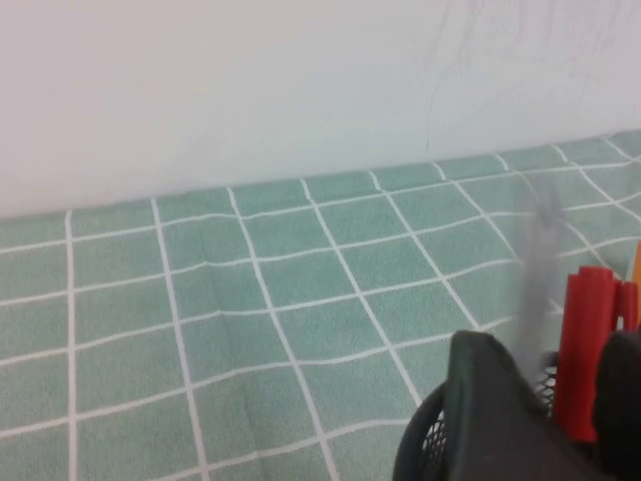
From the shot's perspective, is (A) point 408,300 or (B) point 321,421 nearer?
(B) point 321,421

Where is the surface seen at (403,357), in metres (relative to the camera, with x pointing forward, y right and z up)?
(0.294, 0.043, -0.053)

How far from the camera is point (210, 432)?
257 mm

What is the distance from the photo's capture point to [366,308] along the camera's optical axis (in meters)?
0.321

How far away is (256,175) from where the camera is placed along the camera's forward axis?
410 mm

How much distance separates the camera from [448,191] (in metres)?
0.412

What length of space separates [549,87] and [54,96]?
12.76 inches

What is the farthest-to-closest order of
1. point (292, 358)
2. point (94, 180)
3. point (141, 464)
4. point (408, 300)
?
point (94, 180) → point (408, 300) → point (292, 358) → point (141, 464)

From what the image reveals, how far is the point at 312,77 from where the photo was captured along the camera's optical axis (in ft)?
1.238

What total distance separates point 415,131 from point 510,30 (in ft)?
0.283

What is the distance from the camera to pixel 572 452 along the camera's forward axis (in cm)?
6.9

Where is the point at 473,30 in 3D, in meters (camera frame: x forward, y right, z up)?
(0.387, 0.101, 0.138)

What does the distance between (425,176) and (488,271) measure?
0.103m

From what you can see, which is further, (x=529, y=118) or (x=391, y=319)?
(x=529, y=118)

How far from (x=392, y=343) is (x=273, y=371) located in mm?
61

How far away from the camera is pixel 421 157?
0.438m

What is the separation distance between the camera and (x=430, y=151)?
43.7 cm

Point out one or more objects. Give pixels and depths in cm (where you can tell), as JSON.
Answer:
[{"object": "red pen", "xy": [584, 345]}, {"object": "grey pen", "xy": [538, 268], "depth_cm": 35.2}]
